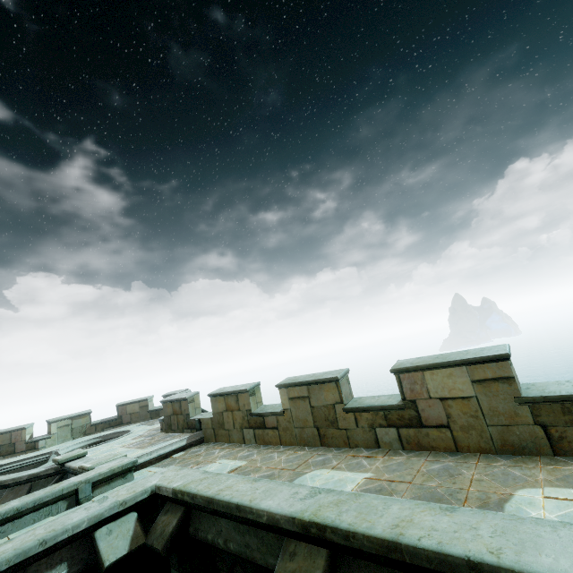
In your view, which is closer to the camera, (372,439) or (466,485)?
(466,485)

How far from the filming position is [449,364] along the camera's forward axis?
6000 mm

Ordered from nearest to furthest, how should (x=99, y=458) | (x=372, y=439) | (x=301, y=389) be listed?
(x=372, y=439), (x=301, y=389), (x=99, y=458)

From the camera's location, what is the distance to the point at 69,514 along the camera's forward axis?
17.9 ft

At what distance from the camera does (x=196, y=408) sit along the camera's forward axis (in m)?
12.5

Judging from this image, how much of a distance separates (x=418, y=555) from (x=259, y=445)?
7494 millimetres

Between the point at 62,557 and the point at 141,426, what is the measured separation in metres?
13.9

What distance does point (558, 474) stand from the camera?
173 inches

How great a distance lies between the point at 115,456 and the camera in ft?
30.8

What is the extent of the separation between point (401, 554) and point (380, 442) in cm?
436

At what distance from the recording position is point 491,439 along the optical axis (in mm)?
5539

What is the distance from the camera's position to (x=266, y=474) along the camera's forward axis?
6.86m

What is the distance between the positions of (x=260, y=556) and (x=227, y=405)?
21.8ft

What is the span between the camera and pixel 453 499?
439 centimetres

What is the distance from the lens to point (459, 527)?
291cm

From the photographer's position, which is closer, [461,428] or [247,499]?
[247,499]

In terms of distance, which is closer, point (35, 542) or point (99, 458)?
point (35, 542)

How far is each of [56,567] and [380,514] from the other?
5.54 m

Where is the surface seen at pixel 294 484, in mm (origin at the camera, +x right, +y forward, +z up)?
(124, 4660, -3226)

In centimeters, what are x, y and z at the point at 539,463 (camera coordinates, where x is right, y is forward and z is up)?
(430, 488, -301)

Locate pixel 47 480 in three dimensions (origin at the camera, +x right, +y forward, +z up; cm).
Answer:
(-877, 1049, -710)

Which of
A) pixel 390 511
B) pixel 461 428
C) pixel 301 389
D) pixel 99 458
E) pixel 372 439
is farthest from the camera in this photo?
pixel 99 458

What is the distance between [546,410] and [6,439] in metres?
24.4
